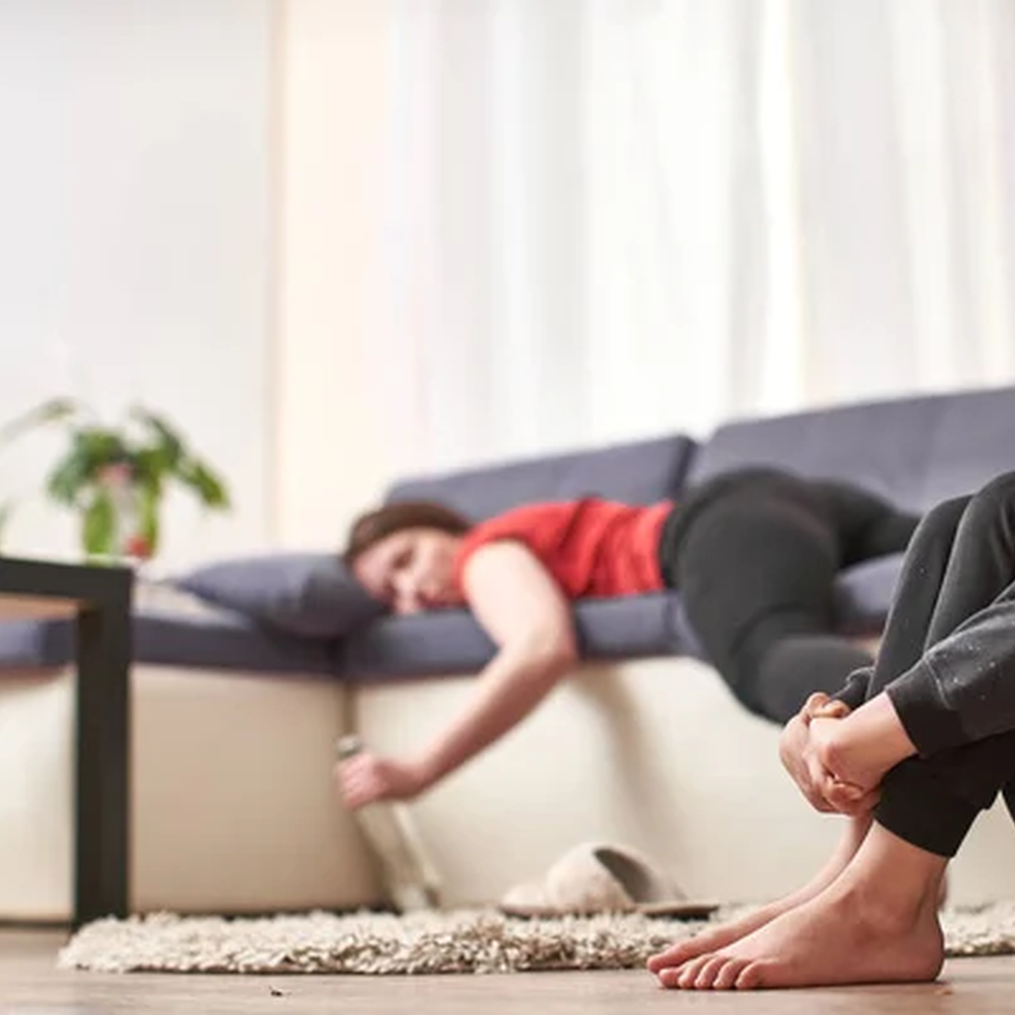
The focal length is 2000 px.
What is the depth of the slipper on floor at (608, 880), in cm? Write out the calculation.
Opposite edges: (499, 903), (718, 906)
Real span ≈ 25.7 cm
Span in the image = √((718 − 499)² + (906 − 903)²) = 219 px
Depth = focal length × real span / span in the image = 2000 × 25.7 / 219 = 234.7 cm
